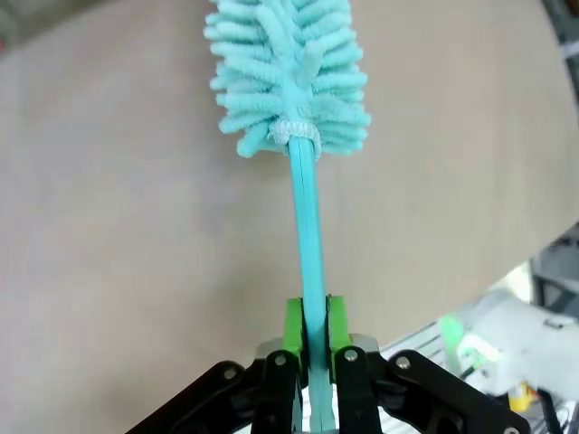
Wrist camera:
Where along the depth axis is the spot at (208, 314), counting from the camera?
27.1 cm
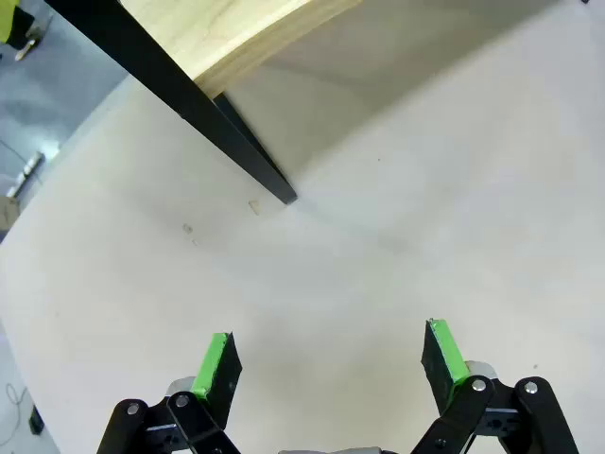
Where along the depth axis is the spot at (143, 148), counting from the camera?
28.6 cm
